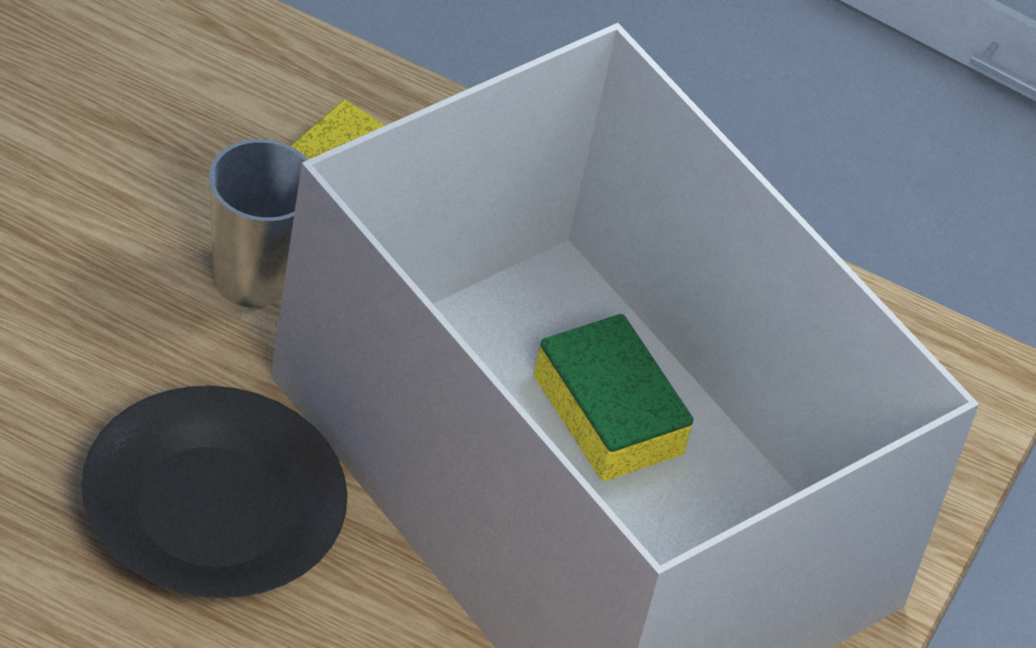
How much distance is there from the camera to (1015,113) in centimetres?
382.7

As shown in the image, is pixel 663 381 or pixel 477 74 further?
pixel 477 74

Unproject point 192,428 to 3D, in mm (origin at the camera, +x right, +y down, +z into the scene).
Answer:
(-220, 71, 2648)

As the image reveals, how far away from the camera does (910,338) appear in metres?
2.508

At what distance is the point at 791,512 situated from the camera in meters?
2.418

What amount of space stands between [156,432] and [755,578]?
1.445 feet

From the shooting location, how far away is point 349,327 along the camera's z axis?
2569mm

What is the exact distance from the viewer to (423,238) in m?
2.686

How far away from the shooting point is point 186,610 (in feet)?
8.409

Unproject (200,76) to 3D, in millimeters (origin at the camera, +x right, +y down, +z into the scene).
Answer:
(-232, -181, 2869)

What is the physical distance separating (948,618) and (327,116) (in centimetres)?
88.9

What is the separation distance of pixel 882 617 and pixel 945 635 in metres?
0.784

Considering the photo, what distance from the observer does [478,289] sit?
2772mm

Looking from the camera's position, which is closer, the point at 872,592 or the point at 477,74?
the point at 872,592

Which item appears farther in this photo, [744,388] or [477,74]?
[477,74]

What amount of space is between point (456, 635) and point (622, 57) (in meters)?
0.408

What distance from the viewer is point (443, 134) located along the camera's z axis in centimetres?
260.6
